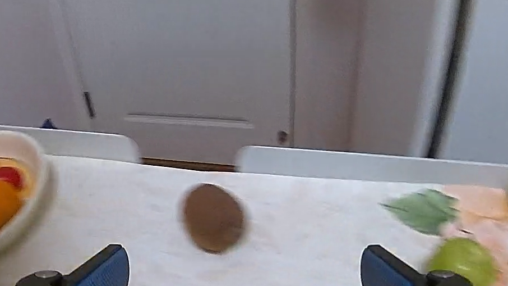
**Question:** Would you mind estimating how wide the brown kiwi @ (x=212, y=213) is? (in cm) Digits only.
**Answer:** 4.6

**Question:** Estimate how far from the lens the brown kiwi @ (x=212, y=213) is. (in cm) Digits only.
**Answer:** 32.7

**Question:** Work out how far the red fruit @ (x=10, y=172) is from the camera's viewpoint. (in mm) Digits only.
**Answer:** 384

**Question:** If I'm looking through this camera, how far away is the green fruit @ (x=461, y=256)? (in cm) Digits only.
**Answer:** 25.7

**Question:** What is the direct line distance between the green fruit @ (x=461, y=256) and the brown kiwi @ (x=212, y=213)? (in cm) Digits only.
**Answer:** 19.1

